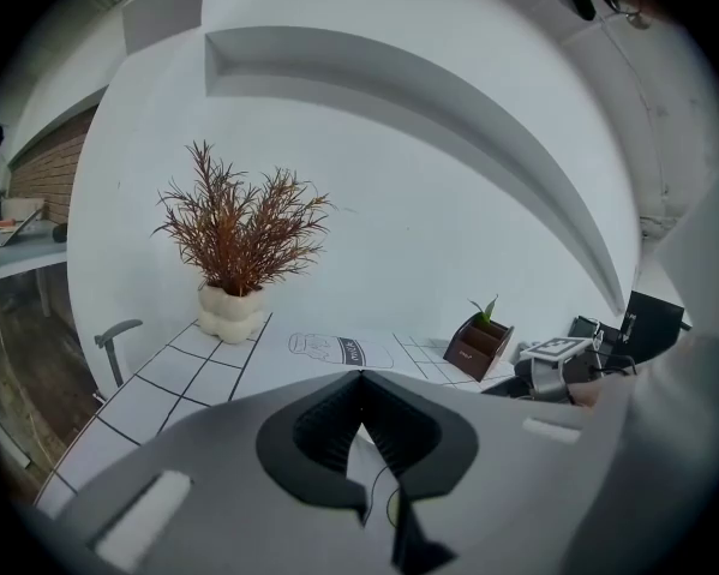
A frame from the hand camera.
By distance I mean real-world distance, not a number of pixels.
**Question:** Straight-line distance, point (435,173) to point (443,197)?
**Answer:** 7.6 centimetres.

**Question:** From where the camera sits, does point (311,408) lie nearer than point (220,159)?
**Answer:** Yes.

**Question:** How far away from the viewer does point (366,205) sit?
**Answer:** 45.4 centimetres.

